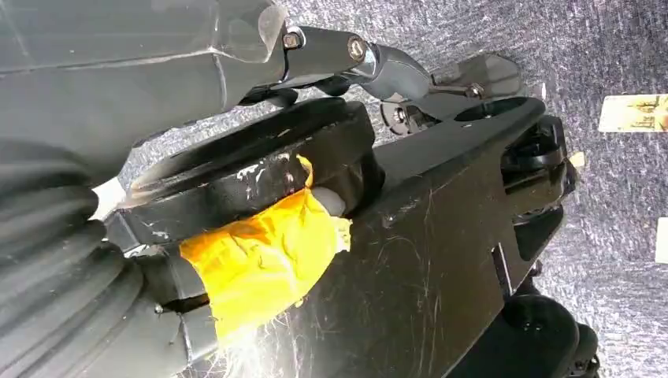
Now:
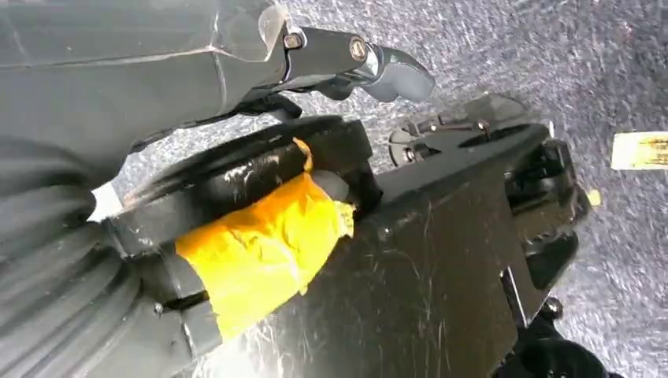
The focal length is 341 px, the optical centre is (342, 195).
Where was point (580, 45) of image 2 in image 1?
[580, 2]
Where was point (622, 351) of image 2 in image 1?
[589, 299]
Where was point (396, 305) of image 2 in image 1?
[398, 286]
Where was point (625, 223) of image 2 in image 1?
[605, 183]
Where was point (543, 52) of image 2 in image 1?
[542, 8]
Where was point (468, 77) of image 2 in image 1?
[463, 34]
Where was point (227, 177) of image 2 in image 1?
[239, 175]
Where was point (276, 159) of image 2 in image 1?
[287, 157]
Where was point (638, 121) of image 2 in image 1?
[629, 84]
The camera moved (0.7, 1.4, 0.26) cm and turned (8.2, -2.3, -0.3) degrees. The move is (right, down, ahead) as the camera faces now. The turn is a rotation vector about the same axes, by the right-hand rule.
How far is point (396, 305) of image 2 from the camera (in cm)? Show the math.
Match in image 1: (398, 286)
Lens distortion: small
Without the rotation = (398, 286) rotated by (-8.2, 2.3, 0.3) degrees = (415, 342)
Parallax in y = 342 - 305 = 37 px
Pixels from centre = 342 - 195 = 147 px
Depth = (focal length * move down - pixels from centre * move ahead) / parallax = (341 * 1.4 - 147 * 0.26) / 37 = (477.4 - 38.22) / 37 = 439.18 / 37 = 11.9 cm
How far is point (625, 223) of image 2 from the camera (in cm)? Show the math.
Match in image 1: (605, 183)
Lens distortion: small
Without the rotation = (605, 183) rotated by (-8.2, 2.3, 0.3) degrees = (629, 234)
Parallax in y = 234 - 223 = 11 px
Pixels from centre = 234 - 195 = 39 px
Depth = (focal length * move down - pixels from centre * move ahead) / parallax = (341 * 1.4 - 39 * 0.26) / 11 = (477.4 - 10.14) / 11 = 467.26 / 11 = 42.5 cm
